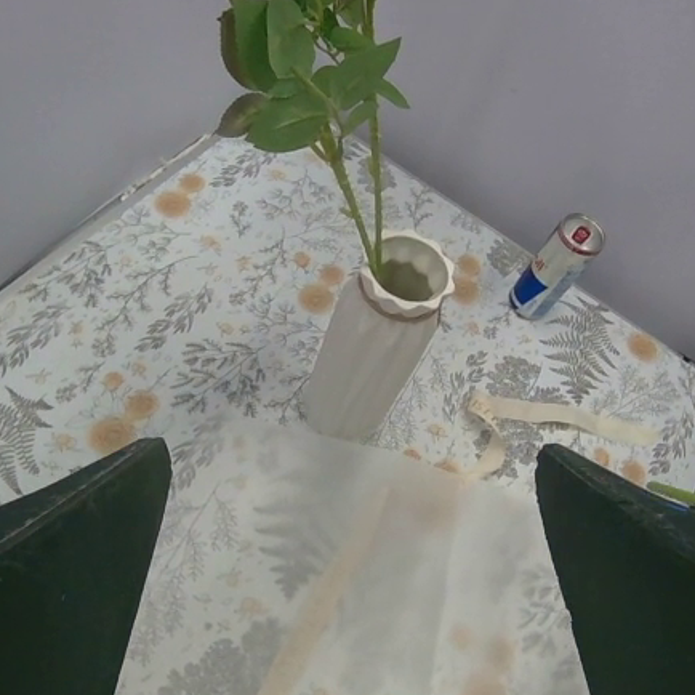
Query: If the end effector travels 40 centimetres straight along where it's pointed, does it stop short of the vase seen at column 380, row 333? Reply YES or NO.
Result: NO
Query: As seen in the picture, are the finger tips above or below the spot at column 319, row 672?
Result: above
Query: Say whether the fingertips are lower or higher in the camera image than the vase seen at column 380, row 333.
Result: lower
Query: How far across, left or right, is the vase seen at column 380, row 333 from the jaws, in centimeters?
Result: right 1.8
